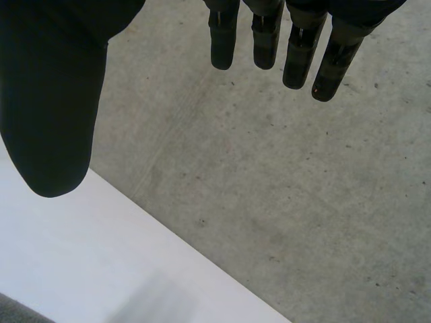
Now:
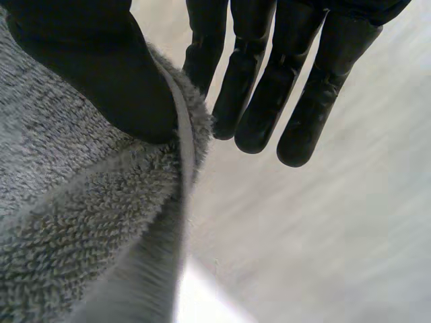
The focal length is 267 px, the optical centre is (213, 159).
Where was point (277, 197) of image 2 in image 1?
[217, 168]
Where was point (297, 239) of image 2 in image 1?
[231, 197]
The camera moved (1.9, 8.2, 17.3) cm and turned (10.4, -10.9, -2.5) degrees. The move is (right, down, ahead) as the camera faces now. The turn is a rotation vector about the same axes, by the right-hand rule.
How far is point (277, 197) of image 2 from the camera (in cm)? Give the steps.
Match in image 1: (217, 168)
Lens distortion: small
Corrected for the turn = (217, 168) rotated by (-10.4, 10.9, 2.5) degrees = (268, 220)
Disparity in y = 220 - 197 = 23 px
Pixels from centre = 220 - 159 = 61 px
Depth = (focal length * move down - pixels from centre * move ahead) / disparity = (267 * 8.2 - 61 * 17.3) / 23 = (2189.4 - 1055.3) / 23 = 1134.1 / 23 = 49.3 cm
